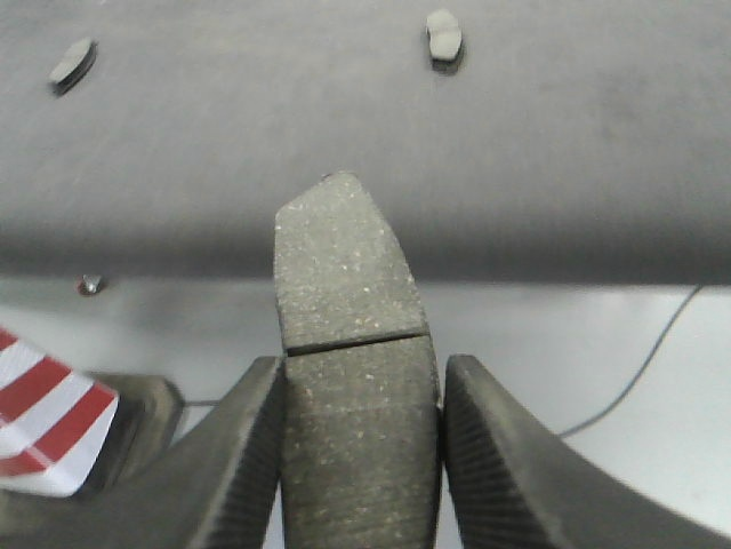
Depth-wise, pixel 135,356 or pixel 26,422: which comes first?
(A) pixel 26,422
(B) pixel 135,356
A

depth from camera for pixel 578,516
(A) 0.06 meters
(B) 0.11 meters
A

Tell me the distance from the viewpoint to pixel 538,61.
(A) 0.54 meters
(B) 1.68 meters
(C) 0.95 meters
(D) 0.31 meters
A

